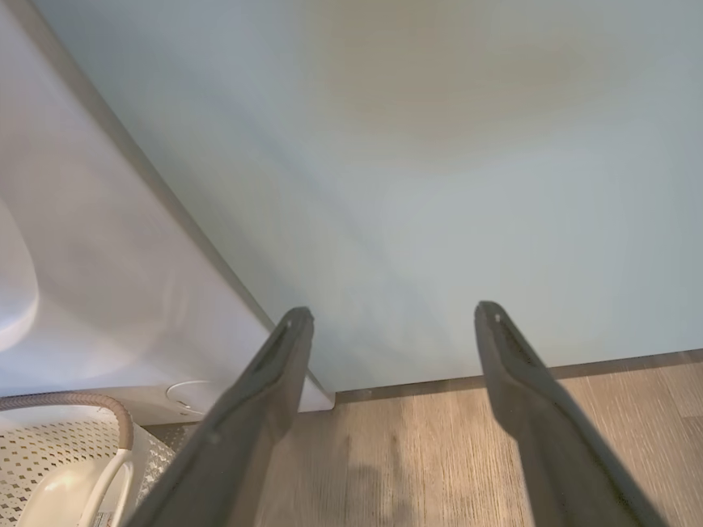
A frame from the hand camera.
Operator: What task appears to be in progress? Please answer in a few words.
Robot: Unclear; the gripper appears empty.
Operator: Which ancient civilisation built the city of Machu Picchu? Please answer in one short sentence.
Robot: Machu Picchu was built by the Inca civilisation.
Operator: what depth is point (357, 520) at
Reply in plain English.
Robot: From where the picture was taken, point (357, 520) is about 41.0 cm away.
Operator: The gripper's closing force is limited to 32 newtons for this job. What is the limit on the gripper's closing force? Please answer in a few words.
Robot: 32 newtons.
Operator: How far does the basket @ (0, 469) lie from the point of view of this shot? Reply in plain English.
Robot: The z-distance from the camera to the basket @ (0, 469) is 50.3 cm.
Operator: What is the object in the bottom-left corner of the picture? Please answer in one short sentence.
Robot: It is a white perforated basket with a handle.
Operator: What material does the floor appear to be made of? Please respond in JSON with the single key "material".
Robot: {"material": "wood or wood-look planks"}
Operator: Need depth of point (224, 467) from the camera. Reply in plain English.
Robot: In camera coordinates, point (224, 467) has a depth of 6.7 cm.
